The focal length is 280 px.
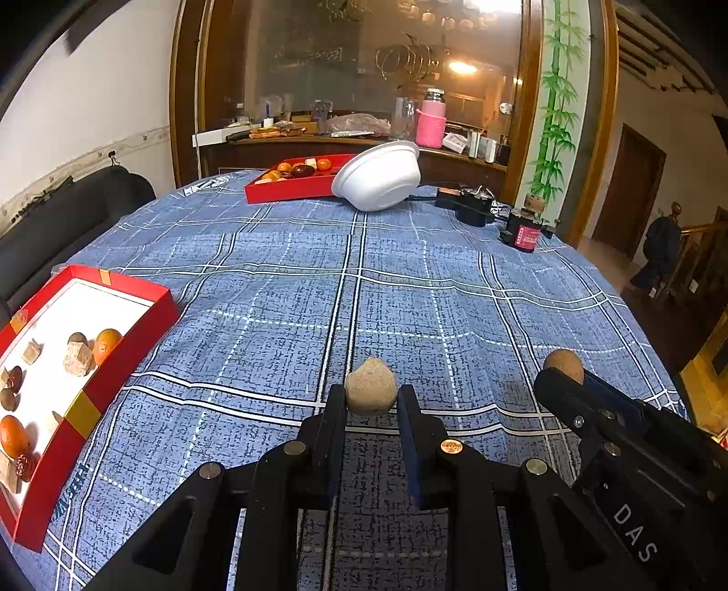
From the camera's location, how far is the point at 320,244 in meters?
0.313

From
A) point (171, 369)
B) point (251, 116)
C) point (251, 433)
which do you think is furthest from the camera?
point (251, 116)

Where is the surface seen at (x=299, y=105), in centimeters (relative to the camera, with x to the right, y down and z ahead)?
(-26.5, -87.0, 85.1)

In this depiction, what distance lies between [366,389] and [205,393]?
4.38 inches

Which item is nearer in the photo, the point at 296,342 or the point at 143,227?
the point at 296,342

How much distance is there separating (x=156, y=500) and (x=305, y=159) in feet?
2.262

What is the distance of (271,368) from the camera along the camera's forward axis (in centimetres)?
17.8

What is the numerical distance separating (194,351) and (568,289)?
40.8cm

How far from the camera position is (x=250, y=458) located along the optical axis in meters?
0.130

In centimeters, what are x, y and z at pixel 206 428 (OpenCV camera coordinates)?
(-9.4, 6.3, 13.8)

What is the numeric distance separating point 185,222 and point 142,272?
0.157 m

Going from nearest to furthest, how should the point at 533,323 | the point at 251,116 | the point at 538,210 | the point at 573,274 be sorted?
the point at 533,323
the point at 573,274
the point at 538,210
the point at 251,116

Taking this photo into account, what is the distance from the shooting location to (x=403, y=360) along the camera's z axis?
19.4 cm

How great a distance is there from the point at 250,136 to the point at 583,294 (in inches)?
41.75

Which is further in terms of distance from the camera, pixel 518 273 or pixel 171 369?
pixel 518 273

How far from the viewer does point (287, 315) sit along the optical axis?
0.720 feet

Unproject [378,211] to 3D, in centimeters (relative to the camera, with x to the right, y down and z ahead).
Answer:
(2.0, -17.9, 42.4)

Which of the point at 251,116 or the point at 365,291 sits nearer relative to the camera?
the point at 365,291

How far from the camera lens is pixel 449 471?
0.070m

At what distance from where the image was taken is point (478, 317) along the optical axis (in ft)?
0.779

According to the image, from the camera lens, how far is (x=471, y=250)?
31.5cm

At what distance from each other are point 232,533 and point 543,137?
1.039 metres

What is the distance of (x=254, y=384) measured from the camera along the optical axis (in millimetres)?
167
